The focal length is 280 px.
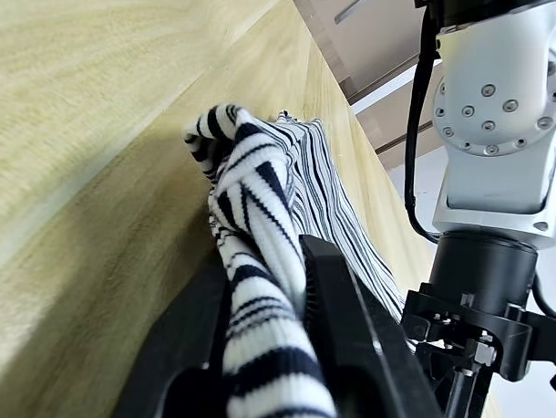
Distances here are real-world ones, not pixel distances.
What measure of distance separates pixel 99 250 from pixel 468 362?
17.1 cm

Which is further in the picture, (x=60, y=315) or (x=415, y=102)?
(x=415, y=102)

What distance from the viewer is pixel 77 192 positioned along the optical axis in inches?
3.42

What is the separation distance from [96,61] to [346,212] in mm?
216

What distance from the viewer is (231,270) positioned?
66 mm

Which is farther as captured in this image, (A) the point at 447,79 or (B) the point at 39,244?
(A) the point at 447,79

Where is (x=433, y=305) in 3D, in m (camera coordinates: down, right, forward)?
(0.055, 0.089, 0.155)

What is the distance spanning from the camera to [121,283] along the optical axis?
84 mm

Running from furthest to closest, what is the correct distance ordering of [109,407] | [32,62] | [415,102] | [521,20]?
[415,102] > [521,20] > [32,62] > [109,407]

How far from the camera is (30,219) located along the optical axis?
0.075 meters

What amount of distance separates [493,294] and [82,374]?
181mm

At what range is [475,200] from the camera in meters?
0.167

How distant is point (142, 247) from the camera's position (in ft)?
0.303

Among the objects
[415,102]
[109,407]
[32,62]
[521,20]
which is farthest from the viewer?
[415,102]

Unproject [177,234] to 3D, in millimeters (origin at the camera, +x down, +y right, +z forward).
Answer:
(10, -38, 105)

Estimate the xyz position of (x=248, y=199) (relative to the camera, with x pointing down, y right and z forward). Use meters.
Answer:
(-0.002, -0.007, 0.066)

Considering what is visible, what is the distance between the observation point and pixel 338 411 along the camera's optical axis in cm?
5.7

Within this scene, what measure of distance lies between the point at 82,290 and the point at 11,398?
0.090 ft

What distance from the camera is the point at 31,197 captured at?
0.077 meters

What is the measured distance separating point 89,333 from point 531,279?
0.203 meters

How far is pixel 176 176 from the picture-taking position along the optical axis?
120mm

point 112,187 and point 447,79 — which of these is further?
point 447,79

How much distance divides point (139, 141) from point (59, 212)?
4.3 centimetres
